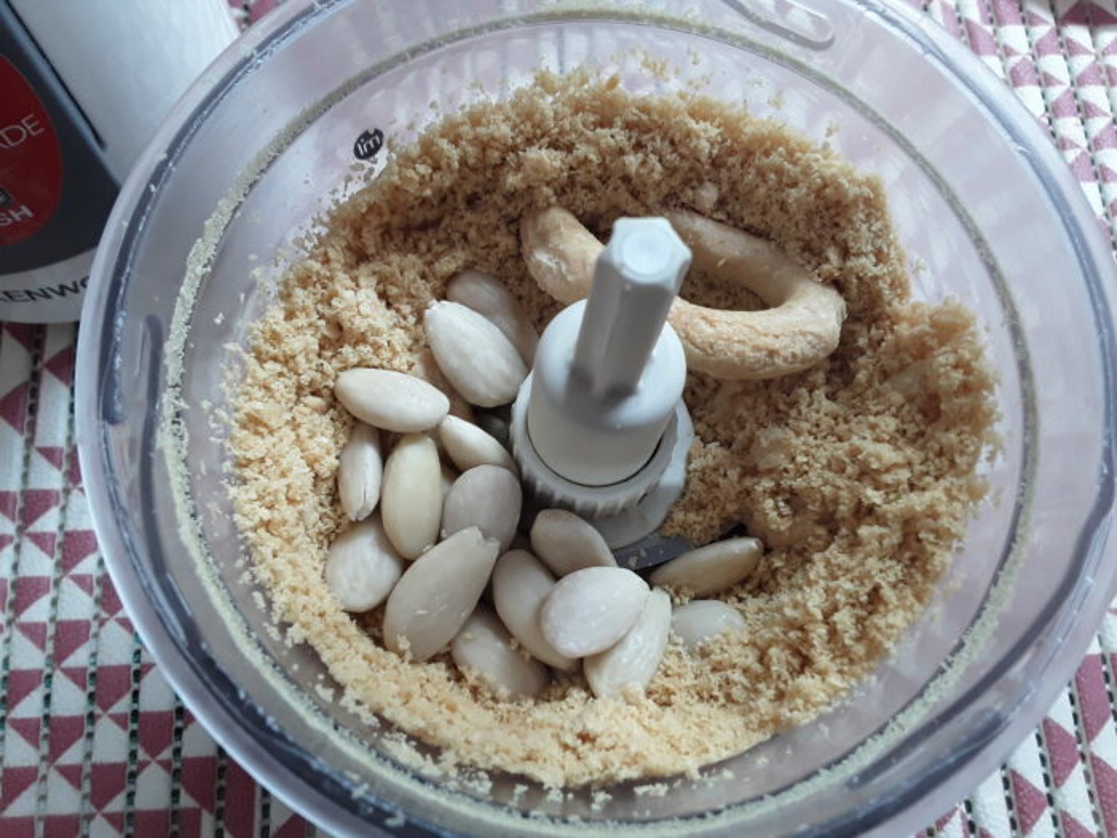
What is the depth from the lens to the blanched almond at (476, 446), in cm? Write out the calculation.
Edges: (453, 415), (512, 471)
Physical size across the view ≈ 1.5 cm
Size in pixels = √((512 - 453)² + (471 - 415)²) = 81 px
Focal length ≈ 870 px
Distance from the camera = focal length · physical size / size in pixels = 870 · 1.5 / 81 = 16.1 cm
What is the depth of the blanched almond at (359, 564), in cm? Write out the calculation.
Edges: (344, 530), (383, 602)
Physical size across the view ≈ 1.5 cm
Size in pixels = √((383 - 344)² + (602 - 530)²) = 82 px
Distance from the camera = focal length · physical size / size in pixels = 870 · 1.5 / 82 = 15.9 cm
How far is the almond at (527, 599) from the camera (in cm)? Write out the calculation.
Edges: (517, 549), (549, 666)
Physical size across the view ≈ 2.1 cm
Size in pixels = √((549 - 517)² + (666 - 549)²) = 121 px
Distance from the camera = focal length · physical size / size in pixels = 870 · 2.1 / 121 = 15.1 cm
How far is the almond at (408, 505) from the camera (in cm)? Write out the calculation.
Edges: (417, 434), (408, 560)
Physical size across the view ≈ 2.3 cm
Size in pixels = √((417 - 408)² + (560 - 434)²) = 126 px
Distance from the camera = focal length · physical size / size in pixels = 870 · 2.3 / 126 = 15.9 cm
